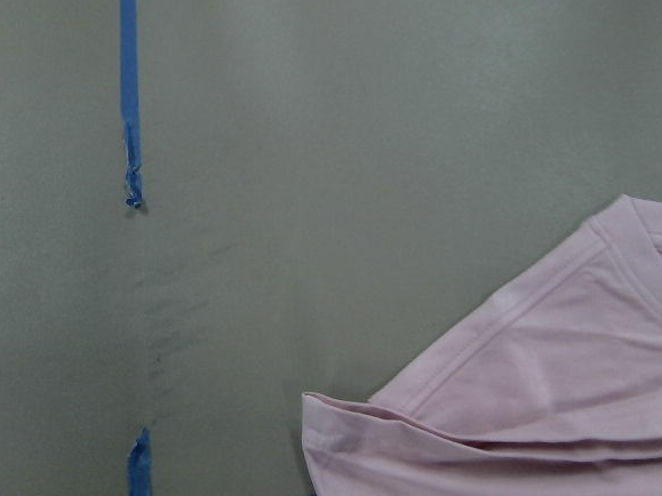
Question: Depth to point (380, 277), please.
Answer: 245 mm

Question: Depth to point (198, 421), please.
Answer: 231 mm

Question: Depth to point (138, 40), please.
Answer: 304 mm

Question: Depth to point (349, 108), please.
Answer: 279 mm

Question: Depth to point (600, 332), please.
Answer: 229 mm

